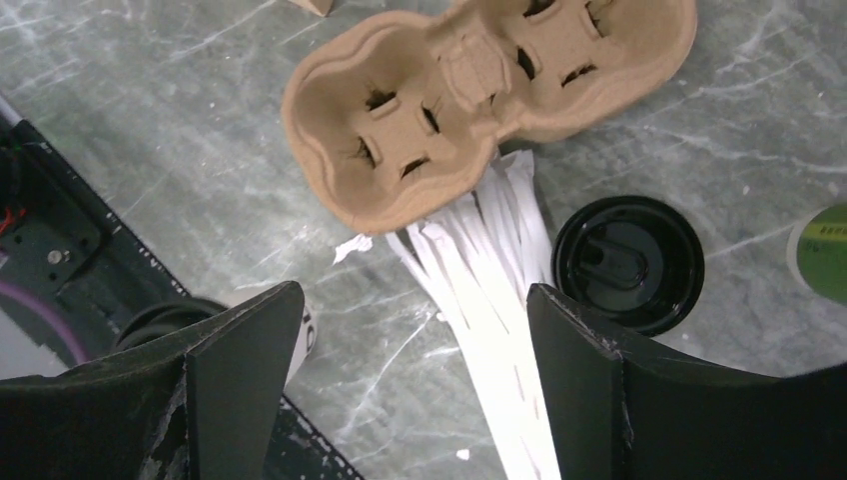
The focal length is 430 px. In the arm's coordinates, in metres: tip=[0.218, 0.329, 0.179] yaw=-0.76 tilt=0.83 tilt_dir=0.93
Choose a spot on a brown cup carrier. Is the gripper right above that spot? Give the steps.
Brown cup carrier: pixel (422, 89)
Going straight down, the gripper lands at: (452, 254)
Offset right in the picture: about -0.017 m
Offset up in the picture: about 0.104 m
Picture right, in the arm's axes = (cos(yaw), sin(yaw)) = (cos(-0.76), sin(-0.76)) = (0.725, -0.689)
Picture up, in the arm's axes = (-sin(yaw), cos(yaw)) = (0.689, 0.725)
Move = offset right * picture right + offset up * picture up = -0.017 * (0.725, -0.689) + 0.104 * (0.689, 0.725) = (0.059, 0.087) m
Goal = tip + move = (0.218, 0.329) + (0.059, 0.087) = (0.277, 0.416) m
Length of the move = sqrt(0.059^2 + 0.087^2) = 0.105 m
Lined up (within 0.02 m)? 0.105 >= 0.02, so no
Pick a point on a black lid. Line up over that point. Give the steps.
Black lid: pixel (627, 250)
Going straight down, the gripper lands at: (452, 254)
Offset right in the picture: about 0.115 m
Offset up in the picture: about 0.005 m
Picture right, in the arm's axes = (cos(yaw), sin(yaw)) = (cos(-0.76), sin(-0.76)) = (0.725, -0.689)
Picture up, in the arm's axes = (-sin(yaw), cos(yaw)) = (0.689, 0.725)
Move = offset right * picture right + offset up * picture up = 0.115 * (0.725, -0.689) + 0.005 * (0.689, 0.725) = (0.087, -0.076) m
Goal = tip + move = (0.218, 0.329) + (0.087, -0.076) = (0.305, 0.253) m
Length of the move = sqrt(0.087^2 + (-0.076)^2) = 0.116 m
Already lined up (within 0.02 m)? 0.116 >= 0.02, so no
